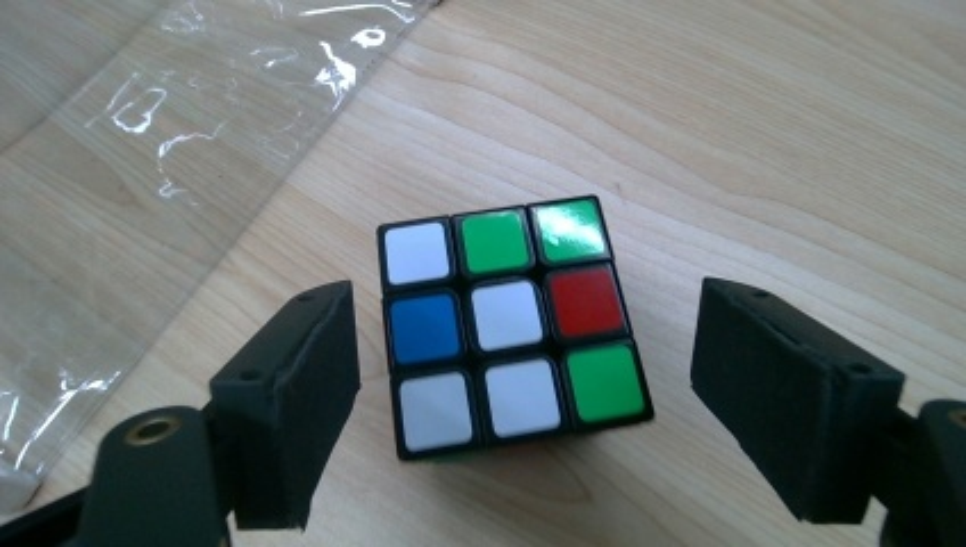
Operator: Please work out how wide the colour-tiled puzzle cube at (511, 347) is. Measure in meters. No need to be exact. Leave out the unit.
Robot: 0.05
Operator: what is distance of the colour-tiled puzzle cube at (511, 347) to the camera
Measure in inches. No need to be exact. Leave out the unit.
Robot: 4
